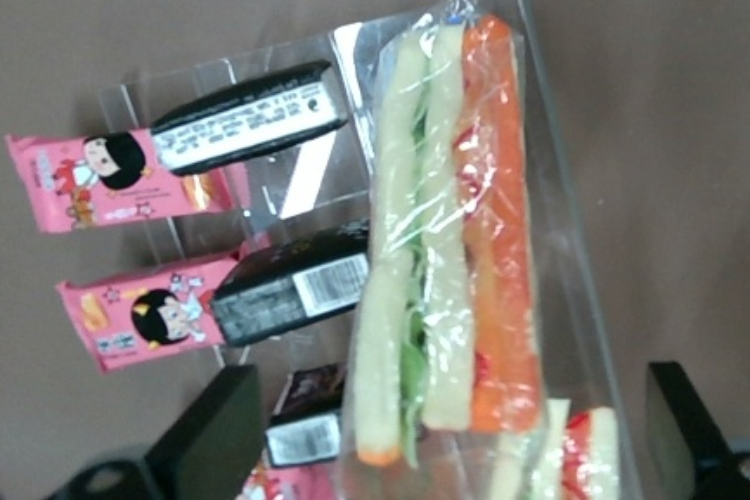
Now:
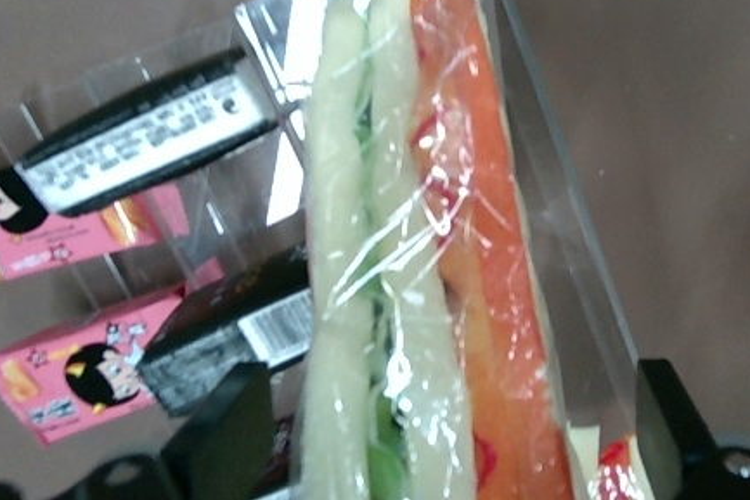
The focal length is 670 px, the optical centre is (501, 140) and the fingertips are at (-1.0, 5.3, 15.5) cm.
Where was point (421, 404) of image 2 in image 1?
[441, 322]
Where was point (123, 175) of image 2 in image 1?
[225, 148]
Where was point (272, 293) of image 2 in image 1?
[322, 256]
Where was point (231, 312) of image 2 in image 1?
[288, 267]
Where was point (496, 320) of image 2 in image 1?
[499, 276]
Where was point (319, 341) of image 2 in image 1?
[375, 272]
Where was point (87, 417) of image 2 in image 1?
[143, 352]
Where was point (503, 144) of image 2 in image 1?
[519, 155]
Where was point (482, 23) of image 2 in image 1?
[514, 65]
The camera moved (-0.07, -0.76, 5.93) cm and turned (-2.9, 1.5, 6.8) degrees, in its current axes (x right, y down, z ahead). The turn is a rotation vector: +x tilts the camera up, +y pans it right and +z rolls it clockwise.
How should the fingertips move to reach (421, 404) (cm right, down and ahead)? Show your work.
In image 1: (441, 322)
Lens distortion: small
With the camera's turn undone = (441, 322) rotated by (2.9, -1.5, -6.8) degrees = (444, 293)
Shift in y = 293 - 404 = -111 px
Pixels from centre = 293 - 140 = 153 px
Depth = (focal length × move down - pixels from centre × move ahead) / shift = (670 × (-0.76) - 153 × 5.93) / (-111) = (-509.2 - 907.29) / (-111) = -1416.49 / (-111) = 12.8 cm
Right of the camera = (x - centre x) × depth / focal length = (421 - 501) × 12.8 / 670 = -1.5 cm
Down from the camera = (y - centre y) × depth / focal length = (404 - 140) × 12.8 / 670 = 5.0 cm
From the fingertips = (right, down, depth) - fingertips = (-1.5, 5.0, 12.8) - (-1.0, 5.3, 15.5) = (-0.5, -0.3, -2.7) cm
Would the fingertips close on that exact spot? maybe
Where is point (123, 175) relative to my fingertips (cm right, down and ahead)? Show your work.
In image 1: (225, 148)
Lens distortion: small
With the camera's turn undone = (225, 148) rotated by (2.9, -1.5, -6.8) degrees = (205, 148)
Shift in x = 205 - 123 = 82 px
Pixels from centre = 205 - 501 = -296 px
Depth = (focal length × move right - pixels from centre × move ahead) / shift = (670 × (-0.07) - (-296) × 5.93) / 82 = (-46.9 - (-1755.28)) / 82 = 1708.38 / 82 = 20.8 cm
Right of the camera = (x - centre x) × depth / focal length = (123 - 501) × 20.8 / 670 = -11.7 cm
Down from the camera = (y - centre y) × depth / focal length = (175 - 140) × 20.8 / 670 = 1.1 cm
From the fingertips = (right, down, depth) - fingertips = (-11.7, 1.1, 20.8) - (-1.0, 5.3, 15.5) = (-10.7, -4.2, 5.3) cm
Would the fingertips close on that exact spot? no
